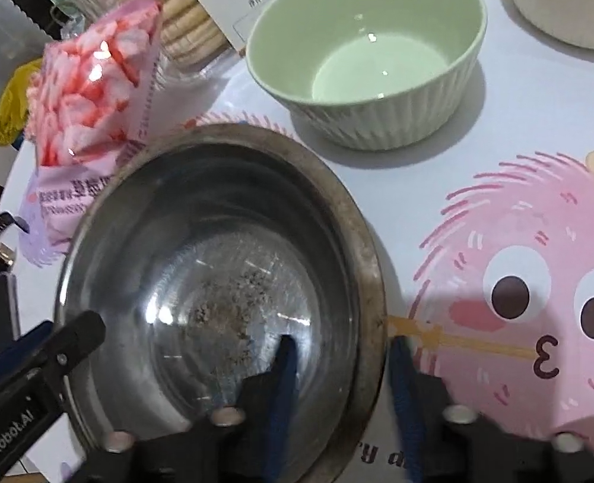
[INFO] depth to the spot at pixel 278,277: 18.2 cm
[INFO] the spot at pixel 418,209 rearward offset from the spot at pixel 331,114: 2.6 cm
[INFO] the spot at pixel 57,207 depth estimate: 19.5 cm
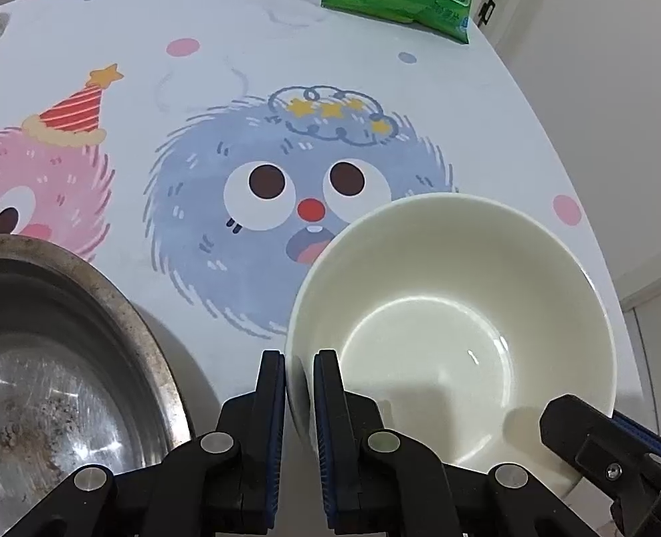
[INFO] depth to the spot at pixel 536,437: 13.0 cm
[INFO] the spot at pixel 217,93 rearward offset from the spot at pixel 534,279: 9.9 cm
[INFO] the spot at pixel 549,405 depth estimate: 11.6 cm
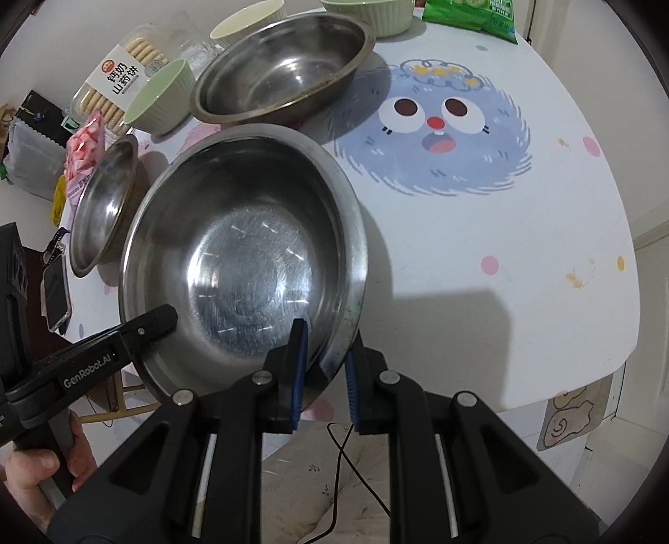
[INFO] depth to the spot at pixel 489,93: 16.1 cm
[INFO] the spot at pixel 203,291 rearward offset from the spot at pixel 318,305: 2.9 cm
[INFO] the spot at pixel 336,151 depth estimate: 18.7 cm
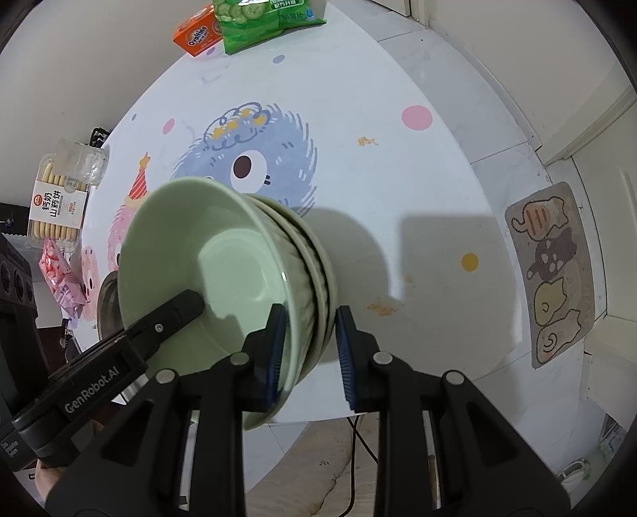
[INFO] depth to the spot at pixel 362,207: 17.1 cm
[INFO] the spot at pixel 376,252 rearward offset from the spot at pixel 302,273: 6.1 cm
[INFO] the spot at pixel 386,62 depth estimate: 16.5 cm
